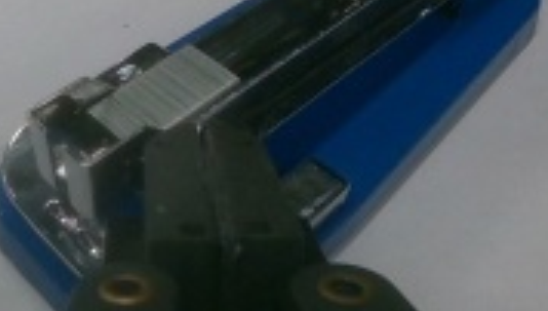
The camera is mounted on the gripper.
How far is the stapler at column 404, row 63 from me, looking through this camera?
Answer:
14.9 centimeters
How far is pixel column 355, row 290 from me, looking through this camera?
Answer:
7.4 centimeters
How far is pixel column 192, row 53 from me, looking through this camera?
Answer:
10.0 centimeters
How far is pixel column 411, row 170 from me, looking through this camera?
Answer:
14.6 centimeters
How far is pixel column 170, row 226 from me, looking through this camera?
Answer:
7.6 centimeters
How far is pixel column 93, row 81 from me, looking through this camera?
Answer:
8.9 centimeters
